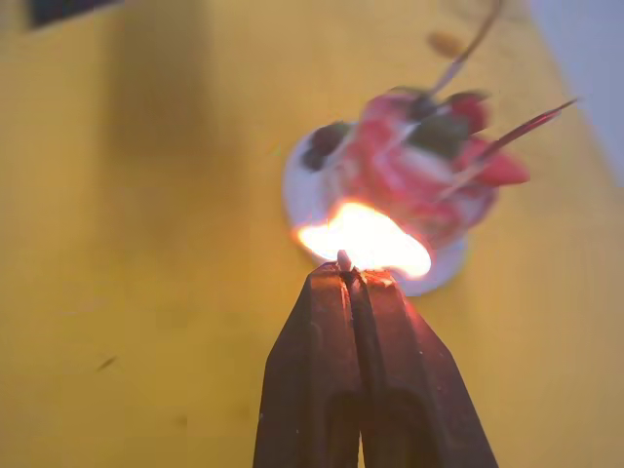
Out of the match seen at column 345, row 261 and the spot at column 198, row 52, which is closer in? The match seen at column 345, row 261.
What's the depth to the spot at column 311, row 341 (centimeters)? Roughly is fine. About 7 cm.
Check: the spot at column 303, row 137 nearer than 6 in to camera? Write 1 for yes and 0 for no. 0
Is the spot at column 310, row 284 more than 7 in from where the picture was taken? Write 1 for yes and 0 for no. 0
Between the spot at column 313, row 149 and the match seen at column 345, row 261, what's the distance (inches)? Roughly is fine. About 6 in.
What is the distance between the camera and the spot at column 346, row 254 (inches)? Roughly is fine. About 4 in.
